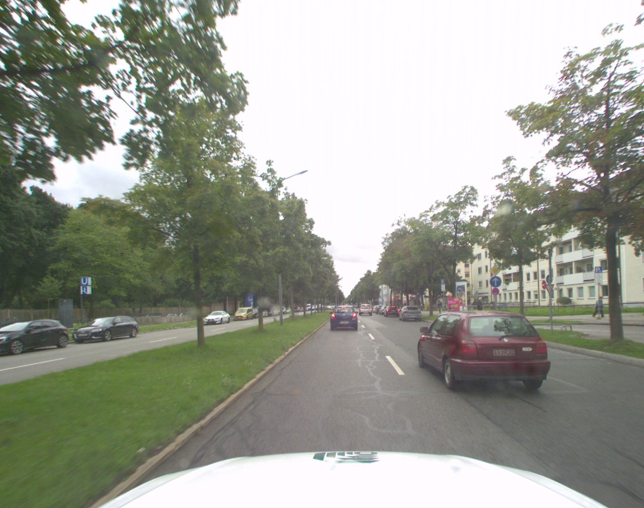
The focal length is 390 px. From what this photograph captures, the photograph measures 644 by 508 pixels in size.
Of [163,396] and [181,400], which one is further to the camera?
[163,396]

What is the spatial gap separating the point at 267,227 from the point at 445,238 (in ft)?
51.8

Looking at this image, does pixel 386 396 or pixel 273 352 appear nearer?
pixel 386 396

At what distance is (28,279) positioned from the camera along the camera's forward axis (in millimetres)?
53198

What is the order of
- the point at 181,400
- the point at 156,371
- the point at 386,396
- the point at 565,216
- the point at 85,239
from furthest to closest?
the point at 85,239
the point at 565,216
the point at 156,371
the point at 386,396
the point at 181,400

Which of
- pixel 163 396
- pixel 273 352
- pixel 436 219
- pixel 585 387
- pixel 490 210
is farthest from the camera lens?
pixel 436 219

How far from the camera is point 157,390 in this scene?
609cm

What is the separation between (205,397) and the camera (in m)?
5.48

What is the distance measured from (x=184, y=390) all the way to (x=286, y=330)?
15.7 m

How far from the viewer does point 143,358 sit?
34.5 feet

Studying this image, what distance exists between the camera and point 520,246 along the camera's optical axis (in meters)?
18.1

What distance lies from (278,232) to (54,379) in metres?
11.5

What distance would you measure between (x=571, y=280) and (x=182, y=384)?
2177 inches

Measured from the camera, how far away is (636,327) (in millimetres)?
19881

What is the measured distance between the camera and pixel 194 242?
1168cm

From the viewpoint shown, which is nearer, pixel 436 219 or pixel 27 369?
pixel 27 369

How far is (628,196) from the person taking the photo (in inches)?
478

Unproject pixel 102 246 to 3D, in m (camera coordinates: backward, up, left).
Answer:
(-47.41, 0.62, 25.41)

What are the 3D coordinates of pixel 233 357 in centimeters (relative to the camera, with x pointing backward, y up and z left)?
(-981, -261, 225)

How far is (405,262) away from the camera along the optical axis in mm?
42580

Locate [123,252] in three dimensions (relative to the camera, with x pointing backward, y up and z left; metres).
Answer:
(-54.16, -0.04, 26.40)

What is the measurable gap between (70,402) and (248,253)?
697cm

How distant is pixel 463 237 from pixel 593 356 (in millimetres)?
18461
